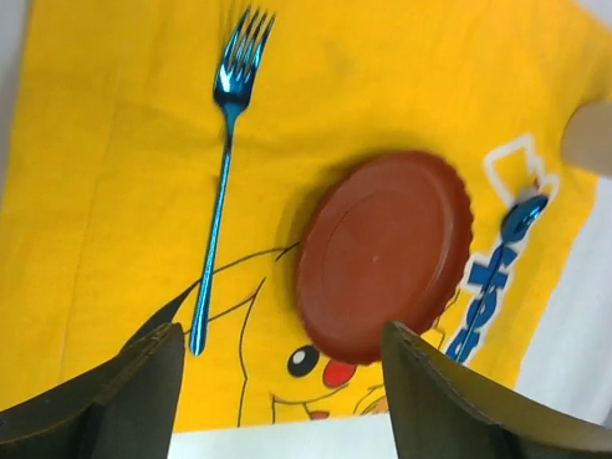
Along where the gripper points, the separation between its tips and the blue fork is 17.9 cm.
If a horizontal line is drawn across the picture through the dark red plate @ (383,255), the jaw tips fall below it.
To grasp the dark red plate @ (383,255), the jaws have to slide right.
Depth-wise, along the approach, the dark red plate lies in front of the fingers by 17.8 cm.
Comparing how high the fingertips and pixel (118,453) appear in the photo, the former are higher.
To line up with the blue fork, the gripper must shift left.
